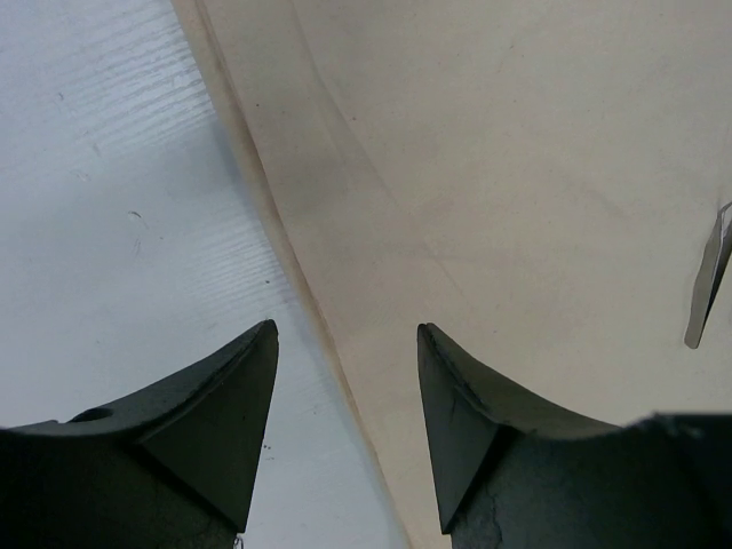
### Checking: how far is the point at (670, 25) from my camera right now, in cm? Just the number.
21.4

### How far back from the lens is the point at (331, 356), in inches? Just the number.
10.2

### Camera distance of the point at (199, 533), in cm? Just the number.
8.2

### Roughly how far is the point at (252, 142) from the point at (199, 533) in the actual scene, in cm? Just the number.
16.3

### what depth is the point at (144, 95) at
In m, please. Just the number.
0.187

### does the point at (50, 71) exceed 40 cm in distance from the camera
Nope.

